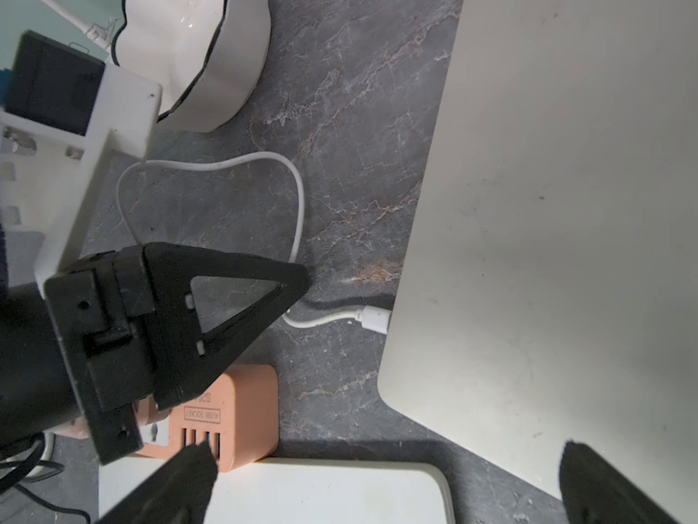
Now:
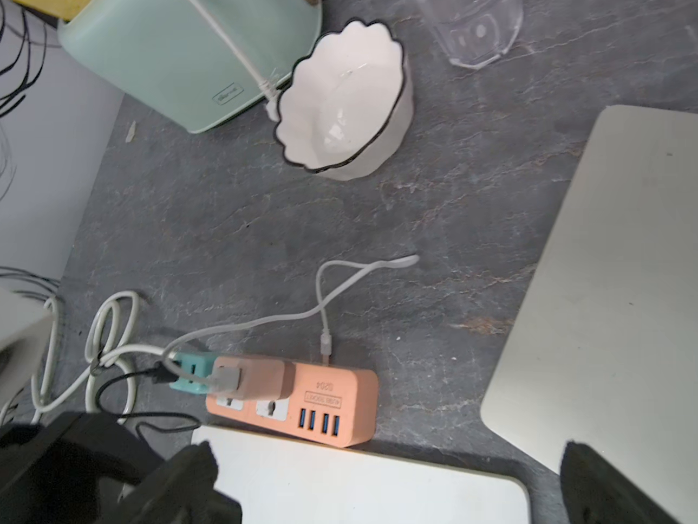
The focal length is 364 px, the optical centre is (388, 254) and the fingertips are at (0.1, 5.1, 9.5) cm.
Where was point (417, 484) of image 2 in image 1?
[323, 492]
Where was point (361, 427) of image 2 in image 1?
[254, 436]
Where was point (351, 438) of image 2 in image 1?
[235, 458]
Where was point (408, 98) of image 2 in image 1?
[259, 3]
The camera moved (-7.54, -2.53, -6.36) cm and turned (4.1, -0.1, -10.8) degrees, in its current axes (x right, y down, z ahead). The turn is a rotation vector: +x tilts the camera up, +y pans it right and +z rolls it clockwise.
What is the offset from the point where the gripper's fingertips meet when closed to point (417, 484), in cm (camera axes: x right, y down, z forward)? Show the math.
Match in image 1: (323, 492)
Lens distortion: small
With the camera's turn undone = (323, 492) rotated by (-4.1, 0.1, 10.8) degrees = (272, 513)
Parallax in x = 272 − 417 = -145 px
Pixels from centre = 272 − 388 = -116 px
Depth = (focal length × move right − pixels from centre × move ahead) / parallax = (364 × (-7.54) − (-116) × (-6.36)) / (-145) = (-2744.56 − 737.76) / (-145) = -3482.32 / (-145) = 24.0 cm
Right of the camera ≈ 1.9 cm
Down from the camera ≈ 14.2 cm
From the fingertips = (right, down, depth) − fingertips = (1.9, 14.2, 24.0) − (0.1, 5.1, 9.5) = (1.8, 9.1, 14.5) cm
Between the fingers? no
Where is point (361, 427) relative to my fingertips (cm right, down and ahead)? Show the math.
Match in image 1: (254, 436)
Lens distortion: small
With the camera's turn undone = (254, 436) rotated by (-4.1, 0.1, 10.8) degrees = (214, 440)
Parallax in x = 214 − 361 = -147 px
Pixels from centre = 214 − 388 = -174 px
Depth = (focal length × move right − pixels from centre × move ahead) / parallax = (364 × (-7.54) − (-174) × (-6.36)) / (-147) = (-2744.56 − 1106.64) / (-147) = -3851.2 / (-147) = 26.2 cm
Right of the camera ≈ -1.9 cm
Down from the camera ≈ 11.6 cm
From the fingertips = (right, down, depth) − fingertips = (-1.9, 11.6, 26.2) − (0.1, 5.1, 9.5) = (-2.0, 6.5, 16.7) cm
Between the fingers? no
